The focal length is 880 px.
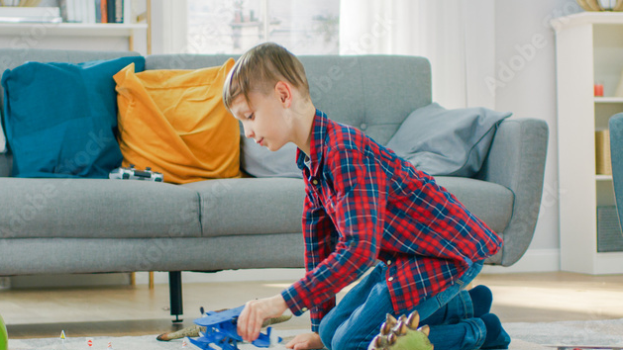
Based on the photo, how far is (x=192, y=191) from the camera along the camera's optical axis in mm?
2298

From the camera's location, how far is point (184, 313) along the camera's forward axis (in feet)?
9.11

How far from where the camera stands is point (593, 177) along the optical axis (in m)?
4.01

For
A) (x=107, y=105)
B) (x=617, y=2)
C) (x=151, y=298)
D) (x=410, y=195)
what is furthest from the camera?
(x=617, y=2)

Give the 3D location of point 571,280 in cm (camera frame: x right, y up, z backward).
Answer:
(109, -44, -377)

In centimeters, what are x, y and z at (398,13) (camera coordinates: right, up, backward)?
(40, 75, -407)

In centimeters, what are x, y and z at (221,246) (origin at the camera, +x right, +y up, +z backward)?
(-24, -19, -231)

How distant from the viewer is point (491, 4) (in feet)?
13.7

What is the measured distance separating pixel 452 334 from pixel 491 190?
0.74 metres

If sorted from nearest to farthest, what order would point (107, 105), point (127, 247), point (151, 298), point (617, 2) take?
point (127, 247)
point (107, 105)
point (151, 298)
point (617, 2)

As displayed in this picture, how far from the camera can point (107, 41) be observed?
396 centimetres

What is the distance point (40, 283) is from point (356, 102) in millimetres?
1562

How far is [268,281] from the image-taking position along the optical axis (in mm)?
3897

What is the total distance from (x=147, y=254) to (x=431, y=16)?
7.50 feet

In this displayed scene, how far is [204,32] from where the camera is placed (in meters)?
4.05

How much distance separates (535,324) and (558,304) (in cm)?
64

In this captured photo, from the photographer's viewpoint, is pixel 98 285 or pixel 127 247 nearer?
pixel 127 247

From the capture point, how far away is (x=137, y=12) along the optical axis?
12.8ft

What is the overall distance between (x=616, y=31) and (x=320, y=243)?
9.91ft

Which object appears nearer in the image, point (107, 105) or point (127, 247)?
point (127, 247)

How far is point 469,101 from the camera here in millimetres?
4093

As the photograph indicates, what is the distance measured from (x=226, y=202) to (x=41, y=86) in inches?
30.1

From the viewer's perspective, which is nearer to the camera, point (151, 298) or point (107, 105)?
point (107, 105)
